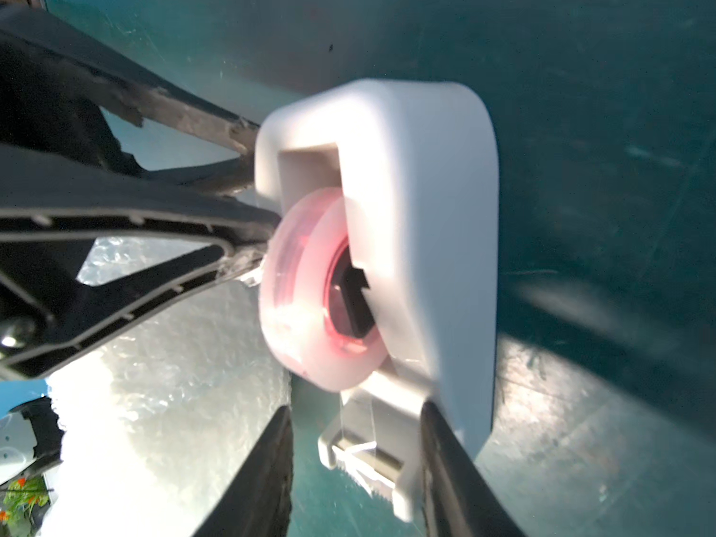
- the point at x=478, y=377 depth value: 10.2 cm
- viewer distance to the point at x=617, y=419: 9.5 cm
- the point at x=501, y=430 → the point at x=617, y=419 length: 3.5 cm
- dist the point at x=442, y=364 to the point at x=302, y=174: 6.2 cm
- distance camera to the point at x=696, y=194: 7.4 cm
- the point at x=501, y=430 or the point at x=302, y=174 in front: the point at x=302, y=174
